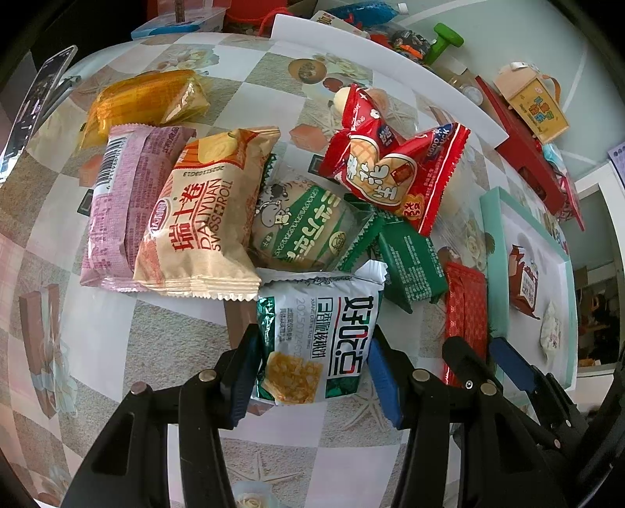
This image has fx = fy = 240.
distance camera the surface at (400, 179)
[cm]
about 11.1 centimeters
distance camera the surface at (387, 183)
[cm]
about 11.2 centimeters
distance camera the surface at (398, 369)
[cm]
about 8.2 centimeters
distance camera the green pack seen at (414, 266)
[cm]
about 13.6 centimeters
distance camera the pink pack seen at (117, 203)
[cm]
about 8.6 centimeters
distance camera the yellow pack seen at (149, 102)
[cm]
about 10.2 centimeters
